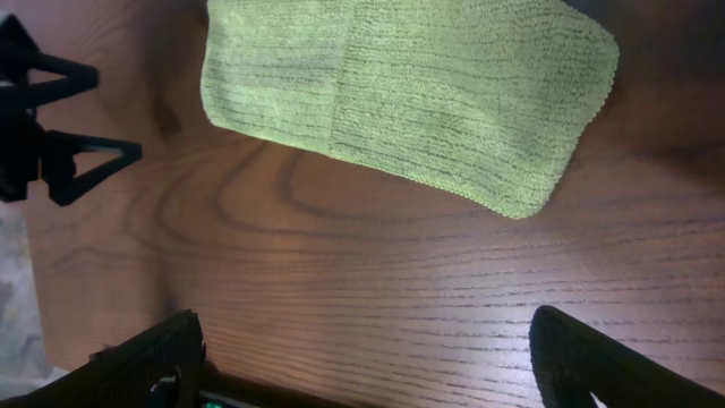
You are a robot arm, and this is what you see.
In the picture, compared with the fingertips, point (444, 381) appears lower.
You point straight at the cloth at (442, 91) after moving 4.3 centimeters to the right and 4.4 centimeters up.
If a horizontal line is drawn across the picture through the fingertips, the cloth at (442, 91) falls above it.
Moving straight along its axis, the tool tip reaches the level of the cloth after 13.0 centimeters.
